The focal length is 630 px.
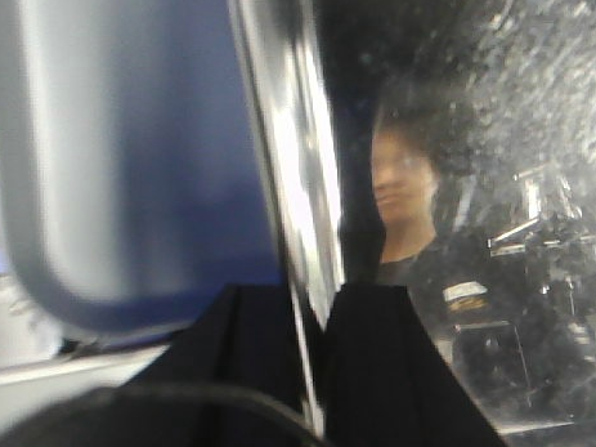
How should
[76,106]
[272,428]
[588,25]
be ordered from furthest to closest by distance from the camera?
1. [76,106]
2. [588,25]
3. [272,428]

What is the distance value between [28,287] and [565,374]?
156 mm

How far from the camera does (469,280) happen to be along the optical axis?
149 millimetres

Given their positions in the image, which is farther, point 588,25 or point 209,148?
point 209,148

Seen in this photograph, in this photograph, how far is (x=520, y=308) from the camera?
151 millimetres

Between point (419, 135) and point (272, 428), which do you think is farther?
point (419, 135)

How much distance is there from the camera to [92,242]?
209mm

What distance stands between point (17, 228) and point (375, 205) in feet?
0.389

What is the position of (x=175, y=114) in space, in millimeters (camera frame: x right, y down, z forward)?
(-39, -35, 204)

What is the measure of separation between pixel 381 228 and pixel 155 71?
0.330ft

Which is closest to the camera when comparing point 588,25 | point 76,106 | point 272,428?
point 272,428

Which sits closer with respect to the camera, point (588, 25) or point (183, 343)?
point (183, 343)

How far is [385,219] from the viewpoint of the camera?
0.144 meters

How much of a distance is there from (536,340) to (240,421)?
3.92 inches

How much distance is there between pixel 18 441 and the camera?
0.203 ft

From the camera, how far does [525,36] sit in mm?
136

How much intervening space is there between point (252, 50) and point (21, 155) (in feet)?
0.332

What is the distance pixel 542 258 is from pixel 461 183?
26 mm

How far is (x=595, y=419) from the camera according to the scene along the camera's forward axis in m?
0.159

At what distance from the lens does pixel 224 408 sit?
0.078 meters

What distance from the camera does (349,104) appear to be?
138 mm

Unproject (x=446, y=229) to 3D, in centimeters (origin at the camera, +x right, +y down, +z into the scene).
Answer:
(3.4, 0.1, 14.6)

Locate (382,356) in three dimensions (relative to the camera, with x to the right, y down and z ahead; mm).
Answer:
(12, 19, 90)
